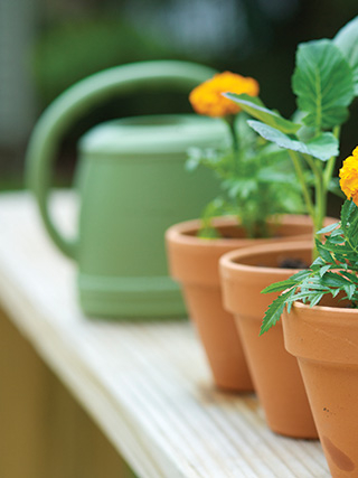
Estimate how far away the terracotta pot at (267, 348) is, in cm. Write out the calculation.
Opposite edges: (271, 244), (276, 433)
Actual size ~ 10.3 cm
Size in the image = sqrt((276 - 271)**2 + (433 - 244)**2) = 189 px
Focal length ~ 1750 px
Distance = focal length * actual size / size in the image = 1750 * 10.3 / 189 = 95.4 cm
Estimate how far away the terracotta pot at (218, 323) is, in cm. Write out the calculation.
Opposite edges: (233, 216), (233, 392)
Actual size ~ 10.4 cm
Size in the image = 392 - 216 = 176 px
Distance = focal length * actual size / size in the image = 1750 * 10.4 / 176 = 103.4 cm
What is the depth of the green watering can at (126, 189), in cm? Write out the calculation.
Opposite edges: (129, 63), (129, 319)
Actual size ~ 17.7 cm
Size in the image = 319 - 63 = 256 px
Distance = focal length * actual size / size in the image = 1750 * 17.7 / 256 = 121.0 cm
